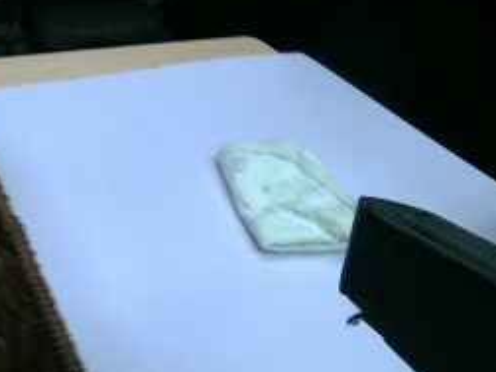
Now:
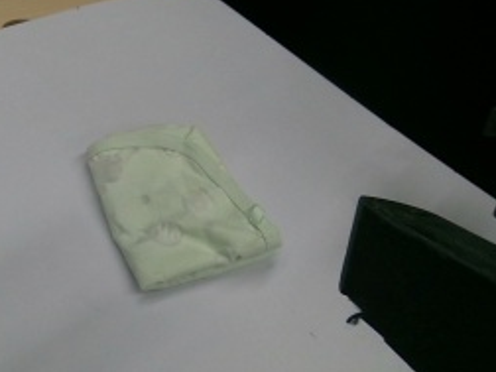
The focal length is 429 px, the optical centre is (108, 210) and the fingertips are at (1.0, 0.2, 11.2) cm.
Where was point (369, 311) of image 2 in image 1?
[452, 125]
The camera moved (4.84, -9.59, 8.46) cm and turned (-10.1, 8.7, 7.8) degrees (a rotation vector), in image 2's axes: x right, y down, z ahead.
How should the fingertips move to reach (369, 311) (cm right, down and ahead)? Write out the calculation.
In image 1: (452, 125)
Lens distortion: small
Without the rotation = (452, 125) rotated by (10.1, -8.7, -7.8) degrees = (354, 15)
Disparity in y = 15 − 311 = -296 px
Pixels from centre = 15 − 210 = -195 px
Depth = (focal length × move down − pixels from centre × move ahead) / disparity = (429 × (-9.59) − (-195) × 8.46) / (-296) = (-4114.11 − (-1649.7)) / (-296) = -2464.41 / (-296) = 8.3 cm
Right of the camera = (x − centre x) × depth / focal length = (369 − 108) × 8.3 / 429 = 5.0 cm
Down from the camera = (y − centre y) × depth / focal length = (311 − 210) × 8.3 / 429 = 2.0 cm
From the fingertips = (right, down, depth) − fingertips = (5.0, 2.0, 8.3) − (1.0, 0.2, 11.2) = (4.0, 1.8, -2.9) cm
Between the fingers? maybe
